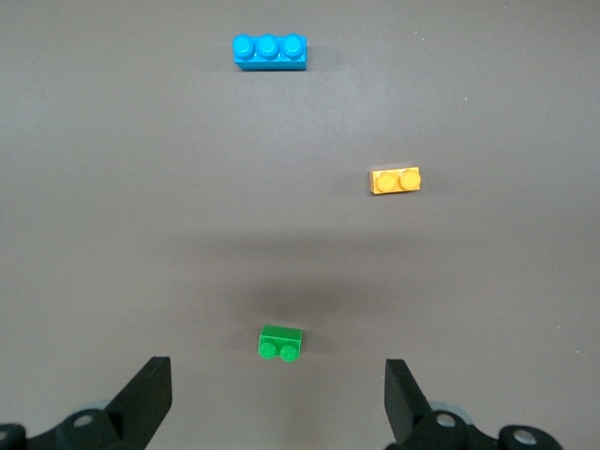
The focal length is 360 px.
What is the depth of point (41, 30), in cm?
50.5
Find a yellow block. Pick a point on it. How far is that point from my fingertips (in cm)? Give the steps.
Where the fingertips would meet: pixel (280, 366), depth: about 16.4 cm
Yellow block: pixel (392, 180), depth: about 48.4 cm
Ahead = object depth - fingertip depth = 48.4 - 16.4 = 32.0 cm
Right of the fingertips: about 12.9 cm
Down from the fingertips: about -12.7 cm
Distance = sqrt(ahead^2 + right^2 + down^2) = sqrt(32.0^2 + 12.9^2 + (-12.7)^2) = 36.8 cm
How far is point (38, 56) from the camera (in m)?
0.512
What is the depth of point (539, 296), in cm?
55.5
